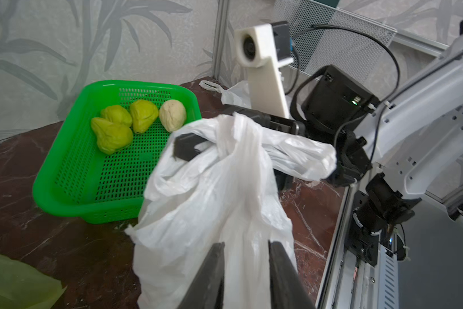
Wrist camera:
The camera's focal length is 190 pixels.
The Euclidean distance from the gripper fingertips to the green basket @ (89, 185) is 43 cm.
